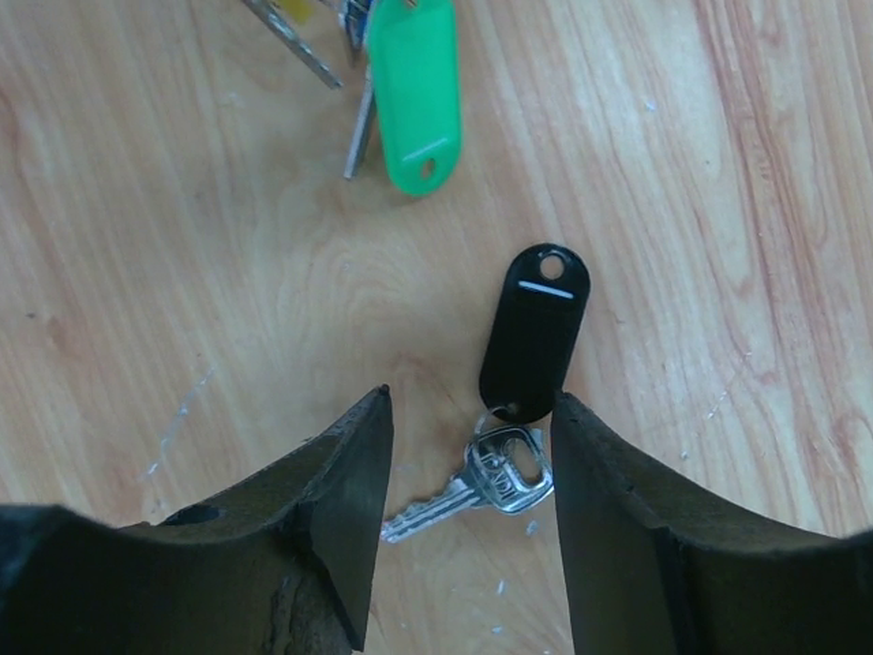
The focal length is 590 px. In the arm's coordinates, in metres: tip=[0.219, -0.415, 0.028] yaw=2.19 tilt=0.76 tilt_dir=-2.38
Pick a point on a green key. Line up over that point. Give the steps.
Green key: pixel (412, 40)
Spot straight below the gripper: (477, 391)
Error right in the image ≈ -0.012 m
Error up in the image ≈ 0.083 m
Image right, in the arm's axes = (cos(yaw), sin(yaw)) = (cos(2.19), sin(2.19)) = (-0.580, 0.814)
Image up, in the arm's axes = (-sin(yaw), cos(yaw)) = (-0.814, -0.580)
Move = error right · image right + error up · image up = -0.012 · (-0.580, 0.814) + 0.083 · (-0.814, -0.580) = (-0.061, -0.058) m
Target = tip + move = (0.219, -0.415) + (-0.061, -0.058) = (0.158, -0.473) m
Distance to move = √((-0.061)² + (-0.058)²) = 0.084 m
Lined up before the move (within 0.02 m)? 0.084 ≥ 0.02, so no
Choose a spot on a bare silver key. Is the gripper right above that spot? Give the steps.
Bare silver key: pixel (489, 485)
Spot straight below the gripper: (477, 391)
Error right in the image ≈ 0.003 m
Error up in the image ≈ -0.027 m
Image right, in the arm's axes = (cos(yaw), sin(yaw)) = (cos(2.19), sin(2.19)) = (-0.580, 0.814)
Image up, in the arm's axes = (-sin(yaw), cos(yaw)) = (-0.814, -0.580)
Move = error right · image right + error up · image up = 0.003 · (-0.580, 0.814) + (-0.027) · (-0.814, -0.580) = (0.020, 0.018) m
Target = tip + move = (0.219, -0.415) + (0.020, 0.018) = (0.239, -0.397) m
Distance to move = √(0.020² + 0.018²) = 0.027 m
Lined up (within 0.02 m)? 0.027 ≥ 0.02, so no
